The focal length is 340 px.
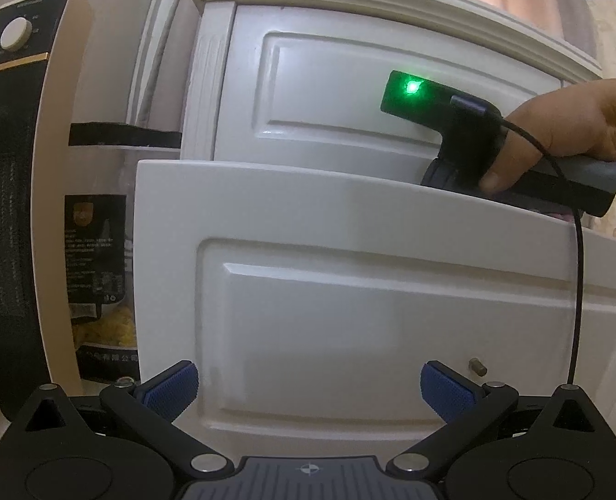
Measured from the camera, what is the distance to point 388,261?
0.567ft

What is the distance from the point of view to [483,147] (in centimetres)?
19.6

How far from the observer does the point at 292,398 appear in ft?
0.609

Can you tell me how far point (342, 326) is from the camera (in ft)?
0.584

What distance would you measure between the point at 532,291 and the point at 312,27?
31.7cm

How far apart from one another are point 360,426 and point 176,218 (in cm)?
16.3

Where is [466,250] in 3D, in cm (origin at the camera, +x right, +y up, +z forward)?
(8.4, 0.1, 17.1)

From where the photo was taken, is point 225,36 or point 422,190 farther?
point 225,36

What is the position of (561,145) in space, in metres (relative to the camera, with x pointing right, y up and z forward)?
(0.166, 0.073, 0.175)

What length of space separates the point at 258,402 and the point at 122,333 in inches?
15.75

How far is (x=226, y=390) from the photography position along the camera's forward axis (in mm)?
184

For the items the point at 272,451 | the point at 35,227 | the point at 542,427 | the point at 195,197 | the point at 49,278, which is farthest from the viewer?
the point at 49,278

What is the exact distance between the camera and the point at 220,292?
0.570ft

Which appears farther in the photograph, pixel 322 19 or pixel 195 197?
pixel 322 19

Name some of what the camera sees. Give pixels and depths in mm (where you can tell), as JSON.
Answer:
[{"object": "tall heater", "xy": [10, 199]}, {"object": "white drawer", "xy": [354, 291], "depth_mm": 174}]

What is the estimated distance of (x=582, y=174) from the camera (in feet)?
0.593

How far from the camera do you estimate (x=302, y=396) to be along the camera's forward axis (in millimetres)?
186

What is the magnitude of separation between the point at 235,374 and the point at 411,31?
1.209 ft
